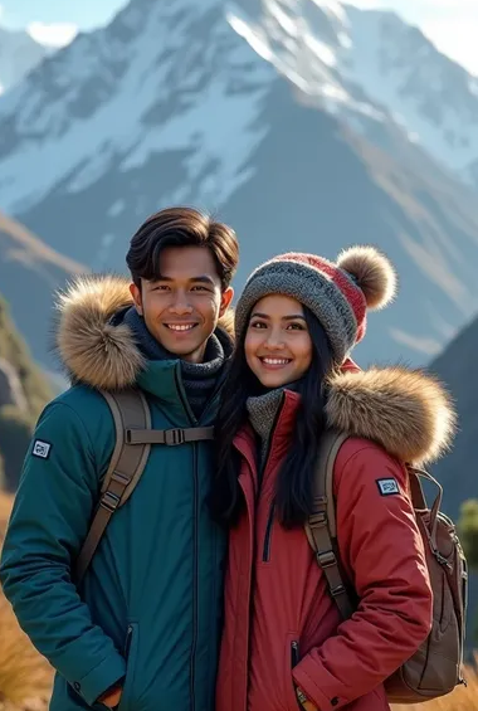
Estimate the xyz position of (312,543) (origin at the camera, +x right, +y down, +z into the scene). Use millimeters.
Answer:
(206, 525, 3260)

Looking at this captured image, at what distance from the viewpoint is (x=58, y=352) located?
12.0ft

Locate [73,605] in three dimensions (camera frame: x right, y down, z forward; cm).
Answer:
(-46, 69, 322)

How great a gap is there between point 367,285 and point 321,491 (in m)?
0.98

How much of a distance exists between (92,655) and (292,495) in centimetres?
70

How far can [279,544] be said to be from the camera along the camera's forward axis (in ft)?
10.8

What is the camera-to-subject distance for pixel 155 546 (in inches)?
131

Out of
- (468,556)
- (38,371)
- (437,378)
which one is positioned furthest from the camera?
(38,371)

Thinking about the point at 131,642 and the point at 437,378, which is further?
the point at 437,378

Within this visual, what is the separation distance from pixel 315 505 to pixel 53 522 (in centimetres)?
74

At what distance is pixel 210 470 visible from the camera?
345 cm

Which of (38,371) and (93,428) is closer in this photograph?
(93,428)

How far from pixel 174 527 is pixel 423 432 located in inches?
30.6

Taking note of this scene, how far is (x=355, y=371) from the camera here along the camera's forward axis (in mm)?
3587

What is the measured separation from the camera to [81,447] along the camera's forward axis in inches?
130

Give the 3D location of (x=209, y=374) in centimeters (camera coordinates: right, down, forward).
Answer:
(-9, 6, 362)

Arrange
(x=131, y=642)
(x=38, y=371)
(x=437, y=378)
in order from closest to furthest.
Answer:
(x=131, y=642) → (x=437, y=378) → (x=38, y=371)

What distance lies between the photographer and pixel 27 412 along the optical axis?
48.0 metres

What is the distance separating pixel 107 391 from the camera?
344 cm

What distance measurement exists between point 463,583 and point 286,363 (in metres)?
0.86

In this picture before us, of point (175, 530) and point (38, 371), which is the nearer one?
point (175, 530)

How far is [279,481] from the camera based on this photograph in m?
3.28

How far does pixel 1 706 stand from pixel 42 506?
3.56 metres
